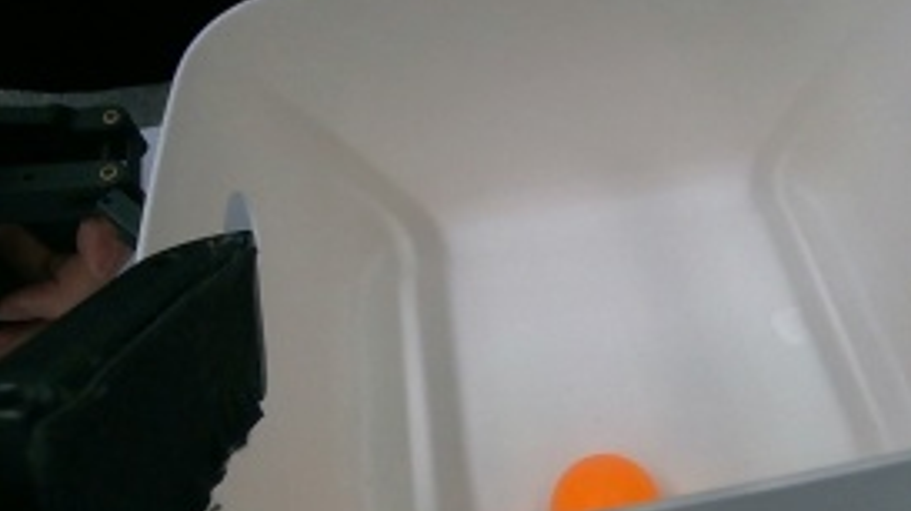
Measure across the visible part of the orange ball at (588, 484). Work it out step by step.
True size ≈ 3.9 cm
Edges: (550, 492), (649, 474)
Size in pixels = √((649 - 550)² + (492 - 474)²) = 101 px
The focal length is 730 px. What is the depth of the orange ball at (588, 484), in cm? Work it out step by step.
Depth = focal length · true size / size in pixels = 730 · 3.9 / 101 = 28.2 cm
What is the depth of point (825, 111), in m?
0.33
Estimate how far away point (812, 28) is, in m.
0.30
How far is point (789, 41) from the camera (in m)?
0.30
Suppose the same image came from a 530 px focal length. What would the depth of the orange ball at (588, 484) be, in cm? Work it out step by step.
Depth = focal length · true size / size in pixels = 530 · 3.9 / 101 = 20.5 cm
